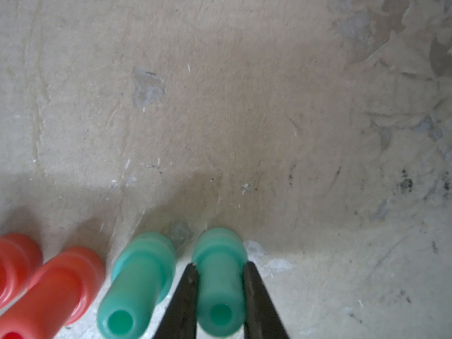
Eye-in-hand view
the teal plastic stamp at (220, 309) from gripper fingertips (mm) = 19
